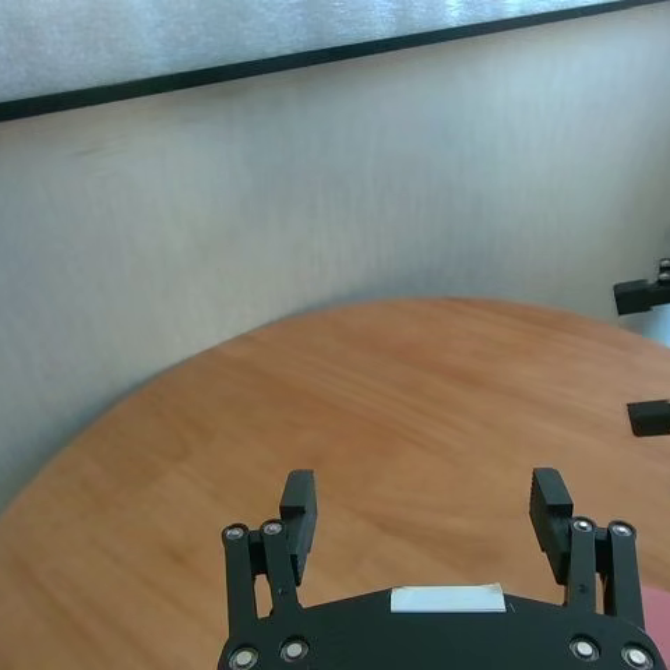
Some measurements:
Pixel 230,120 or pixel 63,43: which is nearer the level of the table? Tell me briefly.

It's pixel 230,120.

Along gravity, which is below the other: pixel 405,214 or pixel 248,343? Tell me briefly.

It's pixel 248,343.

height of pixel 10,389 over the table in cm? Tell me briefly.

It's 4.2 cm up.

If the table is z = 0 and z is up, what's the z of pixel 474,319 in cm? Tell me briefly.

It's 0.0 cm up.

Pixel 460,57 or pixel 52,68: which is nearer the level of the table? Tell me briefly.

It's pixel 460,57.

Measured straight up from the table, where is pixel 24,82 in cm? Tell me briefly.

It's 25.9 cm up.

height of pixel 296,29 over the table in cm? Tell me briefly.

It's 26.5 cm up.

